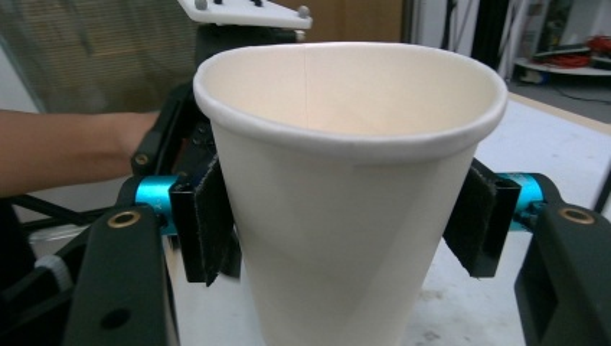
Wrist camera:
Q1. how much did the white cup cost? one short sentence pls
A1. I can't tell the cup's price from the photo.

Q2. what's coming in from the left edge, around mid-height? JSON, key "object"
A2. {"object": "a person's bare arm"}

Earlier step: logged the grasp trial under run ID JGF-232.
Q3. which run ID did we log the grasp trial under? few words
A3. Run ID JGF-232

Q4. Which is the closer of the two, pixel <55, 221> or pixel <49, 290>?
A4. Pixel <49, 290>.

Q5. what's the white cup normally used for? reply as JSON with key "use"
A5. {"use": "holding drinks"}

